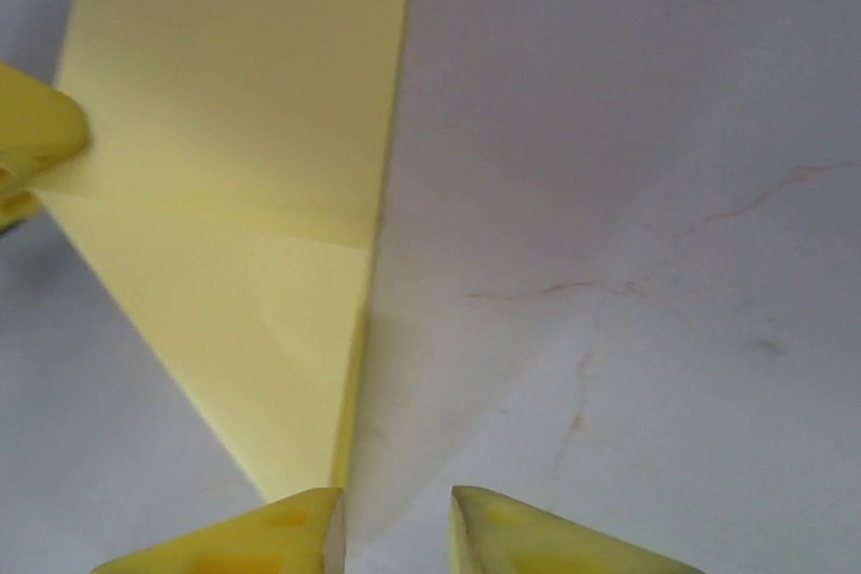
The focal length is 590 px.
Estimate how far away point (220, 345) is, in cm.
16.7
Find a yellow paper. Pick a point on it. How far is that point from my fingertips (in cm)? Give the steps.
Where the fingertips would meet: at (397, 518), depth ≈ 9.4 cm
Yellow paper: at (232, 73), depth ≈ 17.9 cm
Ahead = object depth − fingertip depth = 17.9 − 9.4 = 8.5 cm
Right of the fingertips ≈ -5.0 cm
Down from the fingertips ≈ -10.6 cm
Straight-line distance = √(ahead² + right² + down²) = √(8.5² + (-5.0)² + (-10.6)²) = 14.5 cm
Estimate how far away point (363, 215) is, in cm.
17.9
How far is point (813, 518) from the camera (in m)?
0.122
